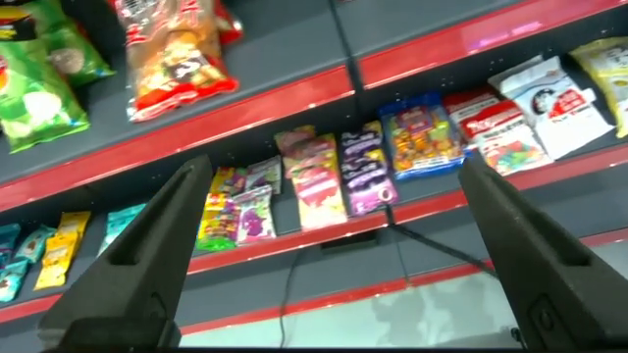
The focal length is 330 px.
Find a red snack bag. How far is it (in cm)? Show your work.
Position in the image: (178, 75)
Edges: (127, 60), (220, 49)
Span in pixels = √((220 - 127)² + (60 - 49)²) = 94 px
Real span ≈ 14.0 cm
Depth = focal length · real span / span in pixels = 330 · 14.0 / 94 = 49.1 cm
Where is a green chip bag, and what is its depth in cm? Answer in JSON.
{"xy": [42, 114], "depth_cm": 53.0}
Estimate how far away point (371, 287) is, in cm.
105.6
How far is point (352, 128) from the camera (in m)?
0.895
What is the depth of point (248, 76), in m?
0.469
